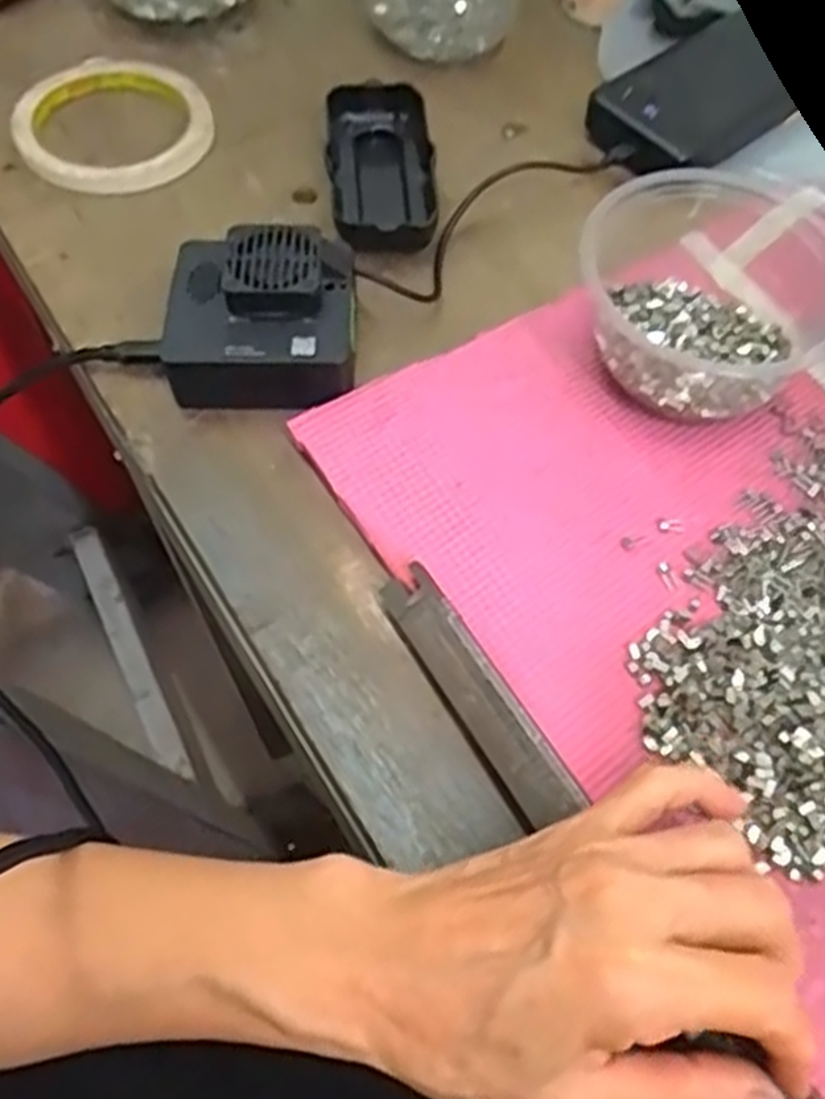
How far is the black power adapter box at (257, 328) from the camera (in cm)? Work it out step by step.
Edges: (164, 316), (355, 316)
Real size: about 8.4 cm
Size in the image = 355 - 164 = 191 px
Focal length: about 930 px
Depth = focal length * real size / size in the image = 930 * 8.4 / 191 = 40.9 cm
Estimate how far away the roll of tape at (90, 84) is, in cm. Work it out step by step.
Edges: (10, 126), (215, 126)
Real size: about 10.9 cm
Size in the image = 215 - 10 = 205 px
Depth = focal length * real size / size in the image = 930 * 10.9 / 205 = 49.4 cm
